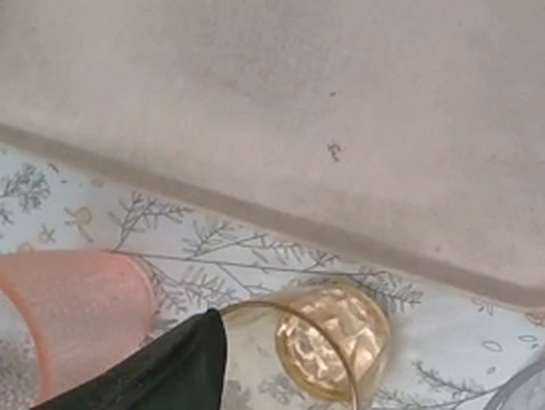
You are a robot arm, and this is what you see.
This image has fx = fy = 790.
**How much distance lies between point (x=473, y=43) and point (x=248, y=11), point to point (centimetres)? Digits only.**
10.4

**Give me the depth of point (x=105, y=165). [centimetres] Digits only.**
40.5

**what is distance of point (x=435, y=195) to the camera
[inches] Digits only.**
13.3

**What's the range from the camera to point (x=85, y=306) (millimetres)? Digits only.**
349

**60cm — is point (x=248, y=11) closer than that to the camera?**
Yes.

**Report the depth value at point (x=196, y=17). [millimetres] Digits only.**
375

